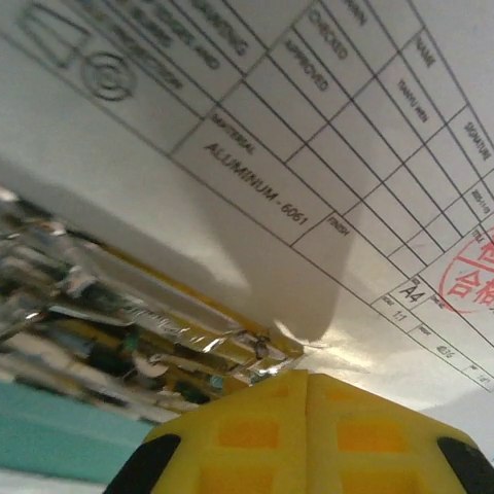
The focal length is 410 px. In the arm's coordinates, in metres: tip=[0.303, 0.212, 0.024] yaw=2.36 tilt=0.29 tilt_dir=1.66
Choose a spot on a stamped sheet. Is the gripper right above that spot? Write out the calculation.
Stamped sheet: pixel (387, 154)
Where the gripper would land: (303, 370)
Offset right in the image: about 0.014 m
Offset up in the image: about 0.055 m
Image right, in the arm's axes = (cos(yaw), sin(yaw)) = (cos(2.36), sin(2.36)) = (-0.710, 0.704)
Image up, in the arm's axes = (-sin(yaw), cos(yaw)) = (-0.704, -0.710)
Move = offset right * image right + offset up * image up = 0.014 * (-0.710, 0.704) + 0.055 * (-0.704, -0.710) = (-0.049, -0.029) m
New position = tip + move = (0.303, 0.212) + (-0.049, -0.029) = (0.254, 0.183) m
Distance to move = sqrt((-0.049)^2 + (-0.029)^2) = 0.057 m
Lined up (within 0.02 m)? 0.057 >= 0.02, so no
